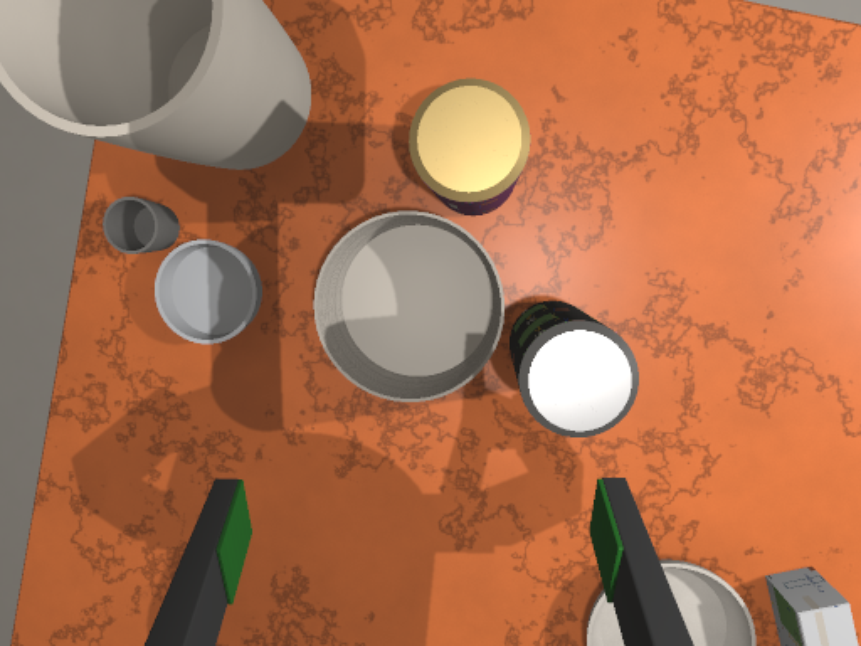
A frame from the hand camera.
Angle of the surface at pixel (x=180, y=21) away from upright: 3°
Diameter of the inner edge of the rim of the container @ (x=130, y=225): 3.0cm
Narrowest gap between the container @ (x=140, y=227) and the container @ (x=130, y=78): 3.4cm
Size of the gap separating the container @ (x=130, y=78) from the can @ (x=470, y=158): 7.8cm
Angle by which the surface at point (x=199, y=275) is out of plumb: 90°
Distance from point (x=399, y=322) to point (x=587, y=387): 16.4cm
